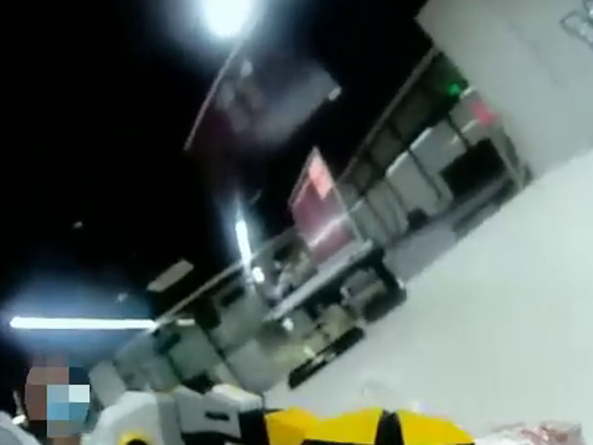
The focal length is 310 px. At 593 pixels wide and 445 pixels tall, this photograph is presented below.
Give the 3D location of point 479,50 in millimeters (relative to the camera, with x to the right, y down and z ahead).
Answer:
(1458, -1611, 2115)

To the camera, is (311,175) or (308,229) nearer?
(311,175)

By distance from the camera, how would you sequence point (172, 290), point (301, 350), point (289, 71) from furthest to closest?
point (172, 290) → point (301, 350) → point (289, 71)

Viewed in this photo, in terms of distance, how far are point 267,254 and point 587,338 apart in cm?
506.7

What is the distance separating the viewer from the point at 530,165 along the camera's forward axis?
83.35 inches

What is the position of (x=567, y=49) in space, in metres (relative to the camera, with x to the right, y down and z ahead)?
(1.961, -1.545, 1.496)

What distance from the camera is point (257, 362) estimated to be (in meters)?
3.951

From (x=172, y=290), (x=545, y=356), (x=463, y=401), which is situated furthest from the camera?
(x=172, y=290)

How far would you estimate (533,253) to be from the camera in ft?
1.078

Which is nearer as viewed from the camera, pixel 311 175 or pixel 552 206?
pixel 552 206

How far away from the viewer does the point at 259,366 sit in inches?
155.00

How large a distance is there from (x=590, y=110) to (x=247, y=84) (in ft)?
8.331

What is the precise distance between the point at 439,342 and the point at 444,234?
79.84 inches

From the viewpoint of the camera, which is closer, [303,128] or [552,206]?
[552,206]

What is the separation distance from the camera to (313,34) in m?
2.613

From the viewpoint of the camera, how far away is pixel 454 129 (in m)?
3.419

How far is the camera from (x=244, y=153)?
853 millimetres

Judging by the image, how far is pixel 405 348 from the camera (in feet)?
1.129

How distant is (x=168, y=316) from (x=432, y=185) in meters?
4.434

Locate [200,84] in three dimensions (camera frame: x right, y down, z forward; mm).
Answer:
(-879, -1171, 2401)

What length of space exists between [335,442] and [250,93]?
2.649ft

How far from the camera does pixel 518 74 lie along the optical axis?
1910 millimetres

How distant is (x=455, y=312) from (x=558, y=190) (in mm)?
498
